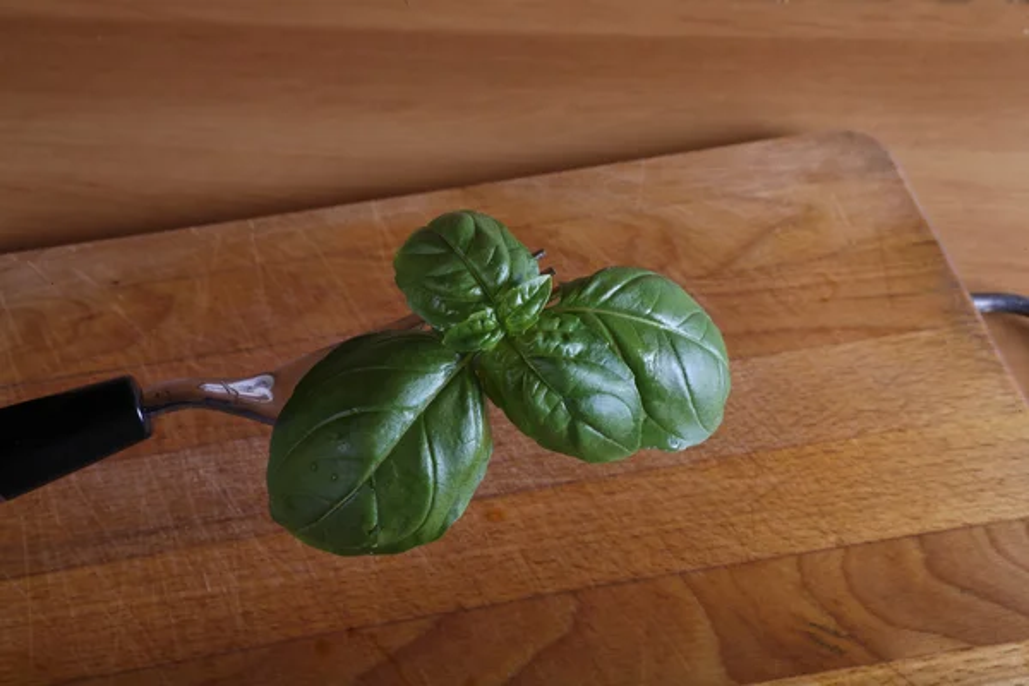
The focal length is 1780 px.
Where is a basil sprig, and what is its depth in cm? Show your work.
Location: (508, 352)
Endpoints: (268, 469), (700, 307)
Apparent size = sqrt((700 - 268)**2 + (469 - 307)**2) = 461 px
Real size ~ 11.1 cm
Depth = focal length * real size / apparent size = 1780 * 11.1 / 461 = 42.9 cm
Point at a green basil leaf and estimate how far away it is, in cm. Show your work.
Location: (379, 446)
Endpoints: (297, 535), (460, 357)
Apparent size = sqrt((460 - 297)**2 + (535 - 357)**2) = 241 px
Real size ~ 5.7 cm
Depth = focal length * real size / apparent size = 1780 * 5.7 / 241 = 42.1 cm
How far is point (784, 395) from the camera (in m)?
0.515
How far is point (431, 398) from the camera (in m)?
0.427
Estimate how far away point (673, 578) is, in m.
0.487
